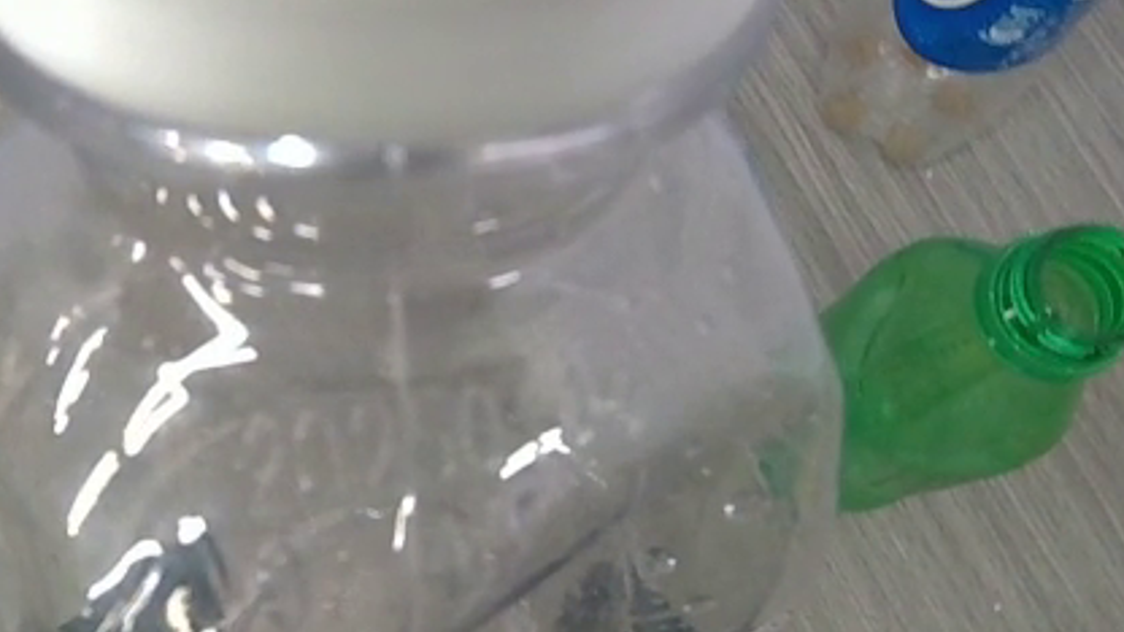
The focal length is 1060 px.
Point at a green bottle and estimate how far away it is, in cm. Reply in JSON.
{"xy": [963, 341], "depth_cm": 22.9}
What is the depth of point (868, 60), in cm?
36.3
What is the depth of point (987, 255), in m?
0.239
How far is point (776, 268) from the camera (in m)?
0.369
